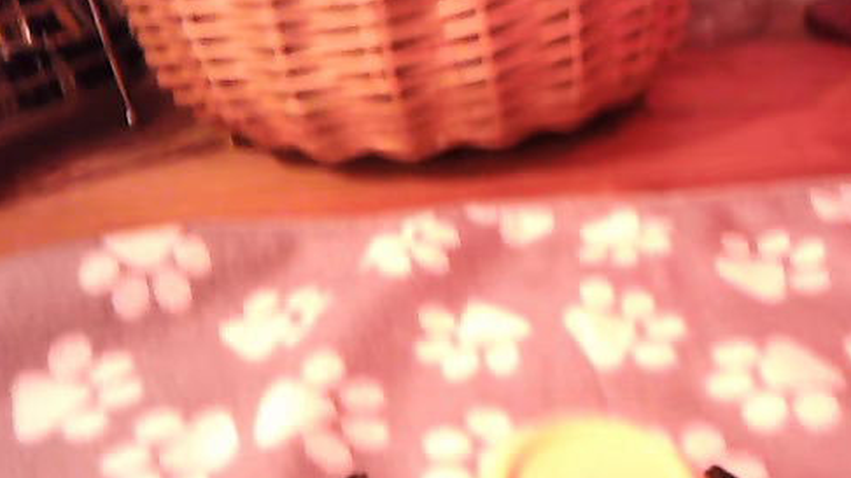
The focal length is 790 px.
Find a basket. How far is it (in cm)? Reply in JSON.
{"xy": [400, 14], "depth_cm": 24.5}
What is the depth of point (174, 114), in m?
0.362
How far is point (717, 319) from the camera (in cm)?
21.2
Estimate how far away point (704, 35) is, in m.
0.398
